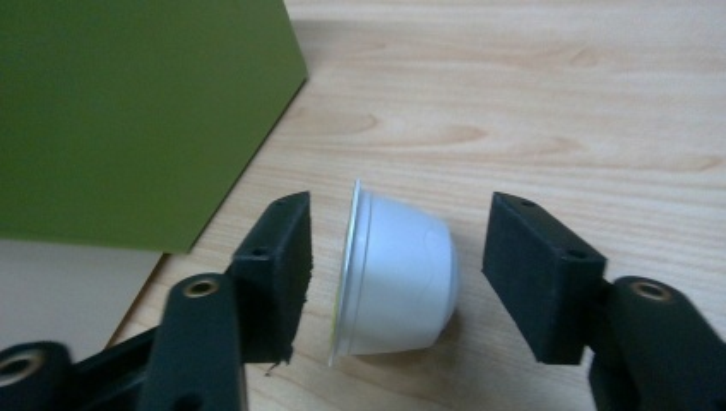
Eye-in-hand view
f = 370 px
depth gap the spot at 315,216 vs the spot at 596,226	26 millimetres.
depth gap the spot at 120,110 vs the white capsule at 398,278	37 millimetres.
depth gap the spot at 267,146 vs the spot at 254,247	112 millimetres.
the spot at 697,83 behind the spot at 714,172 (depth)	25 millimetres.
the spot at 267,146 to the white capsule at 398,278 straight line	127 millimetres.
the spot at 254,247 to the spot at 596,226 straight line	117 millimetres.
